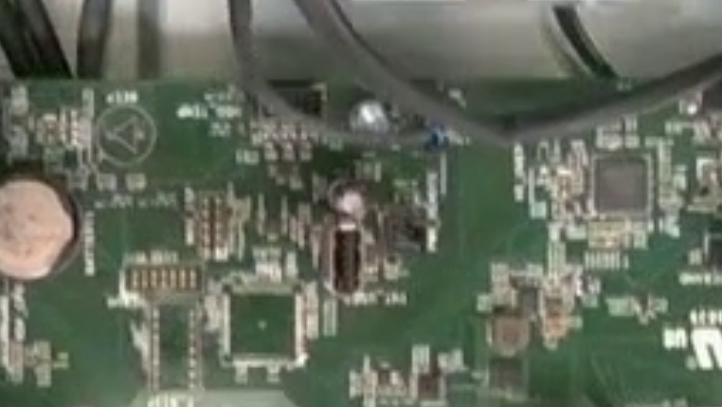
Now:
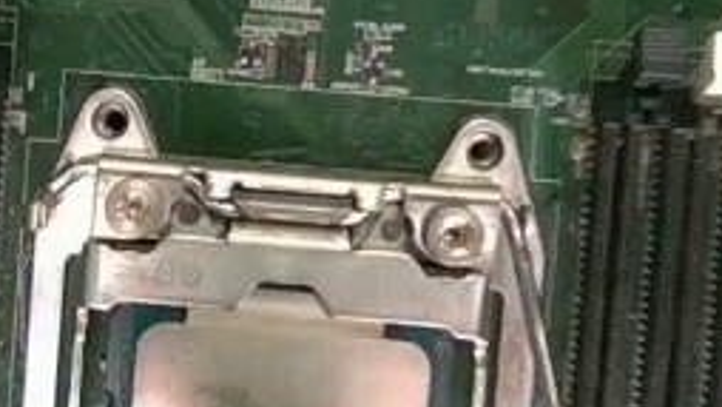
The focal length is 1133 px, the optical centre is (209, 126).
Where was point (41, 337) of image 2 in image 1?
out of view
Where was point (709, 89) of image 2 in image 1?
out of view
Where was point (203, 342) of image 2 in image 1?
out of view
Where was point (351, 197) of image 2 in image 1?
out of view
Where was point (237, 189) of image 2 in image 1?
out of view
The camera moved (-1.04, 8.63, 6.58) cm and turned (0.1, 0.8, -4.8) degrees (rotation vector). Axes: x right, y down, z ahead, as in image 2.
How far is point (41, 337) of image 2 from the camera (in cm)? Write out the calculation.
Match in image 1: out of view, so can't triangulate
Depth by eye ~ 16.9 cm
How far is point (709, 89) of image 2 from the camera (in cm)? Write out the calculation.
Match in image 1: out of view, so can't triangulate
Depth by eye ~ 15.1 cm
